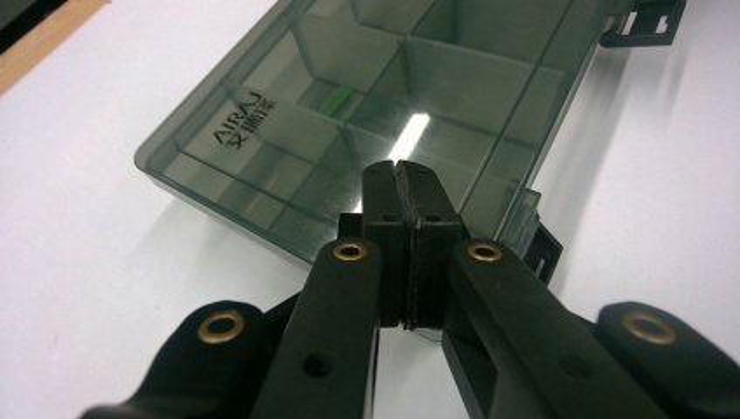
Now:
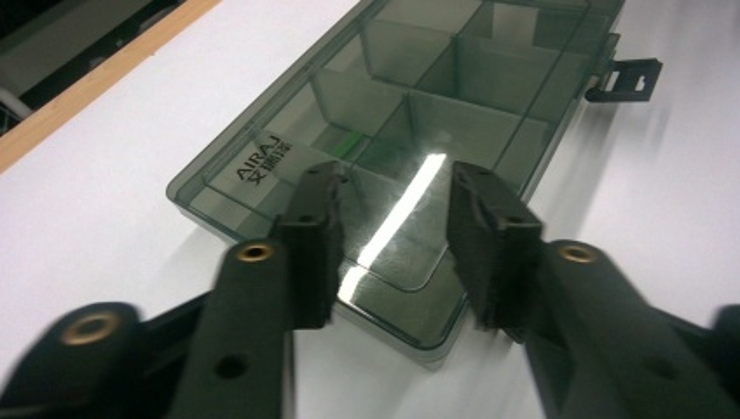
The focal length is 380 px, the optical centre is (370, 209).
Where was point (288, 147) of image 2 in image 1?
[271, 105]
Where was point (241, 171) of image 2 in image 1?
[219, 134]
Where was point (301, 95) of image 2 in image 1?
[282, 44]
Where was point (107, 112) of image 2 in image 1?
[62, 70]
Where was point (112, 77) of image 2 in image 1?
[65, 29]
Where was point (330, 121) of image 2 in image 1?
[316, 74]
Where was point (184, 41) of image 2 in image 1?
out of view
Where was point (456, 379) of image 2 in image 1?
hidden
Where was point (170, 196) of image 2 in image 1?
[139, 165]
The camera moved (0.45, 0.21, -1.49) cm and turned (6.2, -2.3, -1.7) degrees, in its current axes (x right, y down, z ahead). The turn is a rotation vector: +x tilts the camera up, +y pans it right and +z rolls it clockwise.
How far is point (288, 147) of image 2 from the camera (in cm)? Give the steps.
Match in image 1: (271, 105)
Lens distortion: small
With the camera's turn undone = (271, 105) rotated by (-6.2, 2.3, 1.7) degrees = (292, 146)
Disparity in x = 292 - 288 = 4 px, too small to triangulate
Estimated depth ≈ 16.8 cm
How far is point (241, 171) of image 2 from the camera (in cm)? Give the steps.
Match in image 1: (219, 134)
Lens distortion: small
With the camera's turn undone = (219, 134) rotated by (-6.2, 2.3, 1.7) degrees = (240, 173)
Disparity in y = 173 - 171 = 2 px, too small to triangulate
Estimated depth ≈ 16.7 cm
